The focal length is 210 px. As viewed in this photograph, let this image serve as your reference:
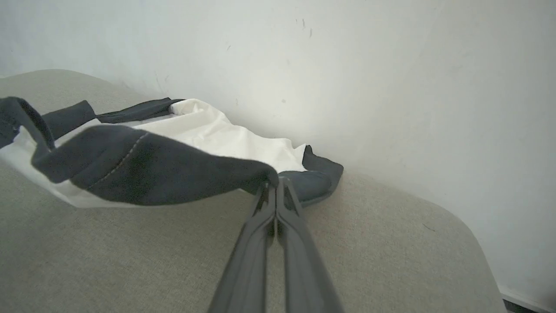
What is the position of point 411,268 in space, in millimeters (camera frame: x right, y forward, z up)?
(177, 274, -146)

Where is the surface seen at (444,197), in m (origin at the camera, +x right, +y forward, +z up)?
(0.399, 0.496, -0.096)

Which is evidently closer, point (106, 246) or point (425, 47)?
point (106, 246)

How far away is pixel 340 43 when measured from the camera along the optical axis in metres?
0.403

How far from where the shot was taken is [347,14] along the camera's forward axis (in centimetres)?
37.3

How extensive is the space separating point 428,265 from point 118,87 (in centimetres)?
71.6

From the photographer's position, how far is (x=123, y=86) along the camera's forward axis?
695 mm

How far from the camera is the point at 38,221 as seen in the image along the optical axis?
0.734 ft

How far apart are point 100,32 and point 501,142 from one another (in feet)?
3.349

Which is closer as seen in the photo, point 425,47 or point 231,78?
point 425,47

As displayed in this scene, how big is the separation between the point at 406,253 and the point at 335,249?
4.30 inches

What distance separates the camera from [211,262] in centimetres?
22.7

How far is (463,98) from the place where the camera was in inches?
14.85

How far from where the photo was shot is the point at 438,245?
0.318 metres

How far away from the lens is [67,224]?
22.8cm

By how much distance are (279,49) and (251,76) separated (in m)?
0.096

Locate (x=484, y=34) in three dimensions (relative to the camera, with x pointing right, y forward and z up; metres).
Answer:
(0.329, 0.318, 0.194)

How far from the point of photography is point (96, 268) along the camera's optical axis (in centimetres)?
20.3

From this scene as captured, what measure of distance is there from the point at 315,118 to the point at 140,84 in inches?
21.81

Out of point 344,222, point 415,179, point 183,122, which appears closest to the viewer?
point 344,222

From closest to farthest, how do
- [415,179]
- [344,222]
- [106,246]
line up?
[106,246], [344,222], [415,179]

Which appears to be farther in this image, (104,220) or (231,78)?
(231,78)

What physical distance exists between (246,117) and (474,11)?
19.12 inches
